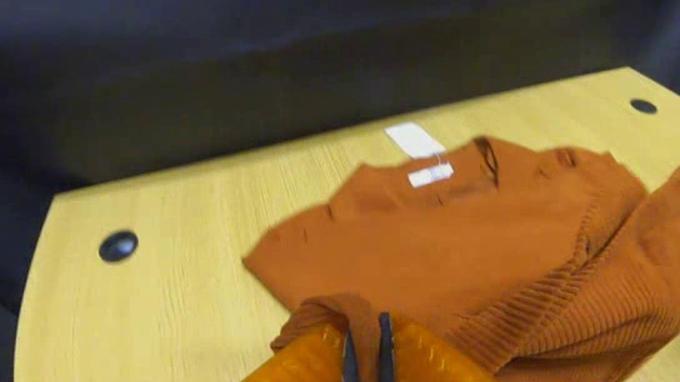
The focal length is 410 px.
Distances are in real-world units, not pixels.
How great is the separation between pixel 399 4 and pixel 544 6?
0.753 feet

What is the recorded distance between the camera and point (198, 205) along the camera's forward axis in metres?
0.465

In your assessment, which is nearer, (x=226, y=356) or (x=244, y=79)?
(x=226, y=356)

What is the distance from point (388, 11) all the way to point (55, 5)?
1.193 ft

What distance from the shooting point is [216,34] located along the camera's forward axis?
36.7 cm

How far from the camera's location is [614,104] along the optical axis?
55.1 centimetres

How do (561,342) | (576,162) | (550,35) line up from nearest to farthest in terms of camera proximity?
(561,342), (576,162), (550,35)

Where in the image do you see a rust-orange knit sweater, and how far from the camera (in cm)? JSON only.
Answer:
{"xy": [480, 236], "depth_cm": 35.2}

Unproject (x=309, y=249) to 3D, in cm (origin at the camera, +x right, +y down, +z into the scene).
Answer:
(-2.8, 6.0, 35.8)

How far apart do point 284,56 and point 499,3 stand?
286mm

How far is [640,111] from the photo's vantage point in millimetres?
528

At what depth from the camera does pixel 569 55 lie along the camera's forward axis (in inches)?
21.53

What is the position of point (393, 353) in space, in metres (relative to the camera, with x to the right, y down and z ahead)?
(0.016, 0.059, 0.117)

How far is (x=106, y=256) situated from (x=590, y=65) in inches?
32.48

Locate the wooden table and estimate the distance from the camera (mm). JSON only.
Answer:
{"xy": [143, 322], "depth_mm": 340}

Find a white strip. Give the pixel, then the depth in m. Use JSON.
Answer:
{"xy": [415, 137], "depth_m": 0.522}

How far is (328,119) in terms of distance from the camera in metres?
0.523

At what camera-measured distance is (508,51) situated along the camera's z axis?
0.505 metres

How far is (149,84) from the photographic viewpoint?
38.8 cm

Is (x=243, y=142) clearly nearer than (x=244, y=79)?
No
